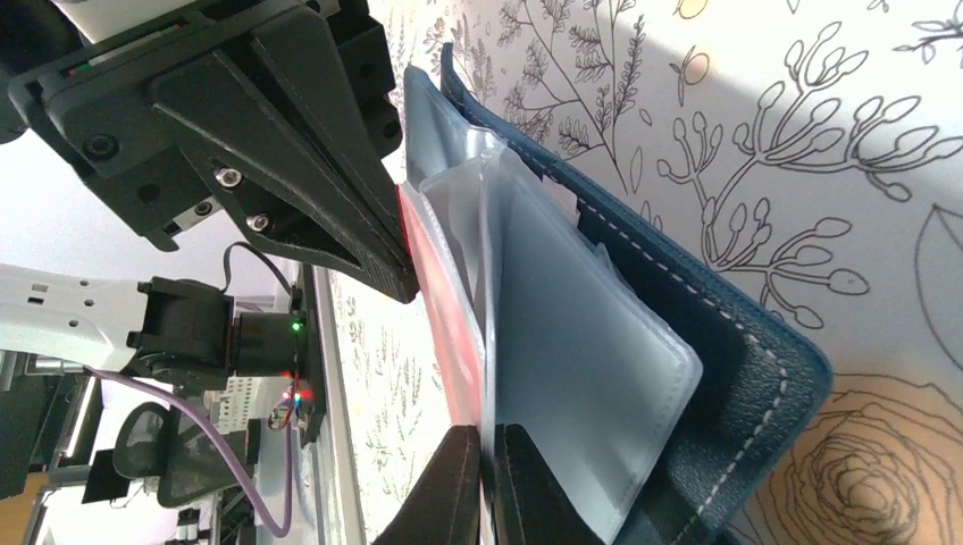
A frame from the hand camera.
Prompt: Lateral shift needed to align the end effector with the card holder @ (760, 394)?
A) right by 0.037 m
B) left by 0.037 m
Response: A) right by 0.037 m

